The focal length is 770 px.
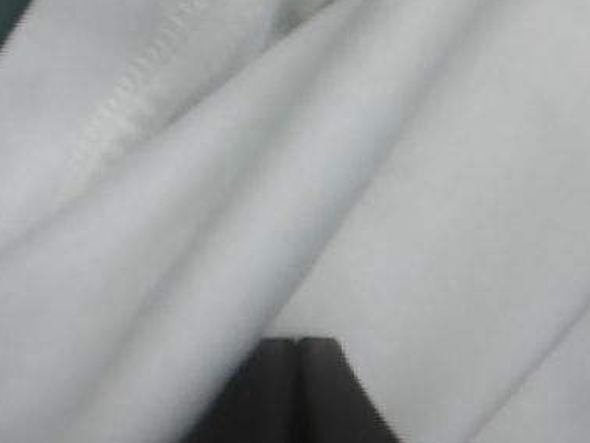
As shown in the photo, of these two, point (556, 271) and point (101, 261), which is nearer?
point (101, 261)

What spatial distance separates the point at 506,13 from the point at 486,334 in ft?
0.194

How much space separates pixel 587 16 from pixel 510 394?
0.074m

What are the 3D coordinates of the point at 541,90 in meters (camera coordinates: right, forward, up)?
(0.046, 0.144, 0.025)

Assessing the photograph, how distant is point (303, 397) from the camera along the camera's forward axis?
0.098 metres

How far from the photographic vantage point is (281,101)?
0.389 feet

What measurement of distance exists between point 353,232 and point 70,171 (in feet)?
0.155

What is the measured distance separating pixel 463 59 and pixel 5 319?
0.286 ft

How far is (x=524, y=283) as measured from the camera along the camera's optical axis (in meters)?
0.144

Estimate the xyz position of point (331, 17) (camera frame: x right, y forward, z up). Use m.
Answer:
(0.006, 0.124, 0.033)

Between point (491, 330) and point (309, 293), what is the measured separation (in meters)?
0.037

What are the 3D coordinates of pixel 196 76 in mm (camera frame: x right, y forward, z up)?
(-15, 118, 22)

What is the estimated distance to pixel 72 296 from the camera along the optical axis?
10.7 centimetres

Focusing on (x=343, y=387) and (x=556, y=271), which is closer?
(x=343, y=387)

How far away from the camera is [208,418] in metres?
0.092

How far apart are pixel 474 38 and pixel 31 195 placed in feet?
0.264

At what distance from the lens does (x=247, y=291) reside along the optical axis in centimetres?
11.0

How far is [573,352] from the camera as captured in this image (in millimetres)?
163

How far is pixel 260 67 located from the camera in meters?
0.118

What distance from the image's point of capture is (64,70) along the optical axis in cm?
11.1
